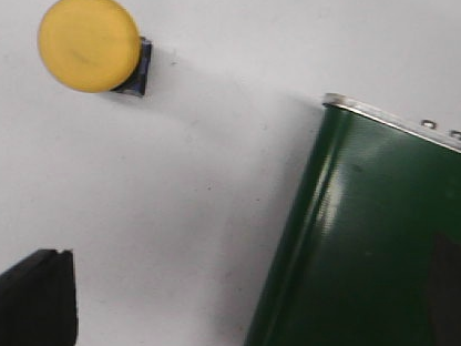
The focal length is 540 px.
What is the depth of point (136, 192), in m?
0.284
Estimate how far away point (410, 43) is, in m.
0.296
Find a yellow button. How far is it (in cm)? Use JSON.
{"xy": [89, 37], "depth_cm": 20.7}
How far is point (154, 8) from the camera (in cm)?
28.4
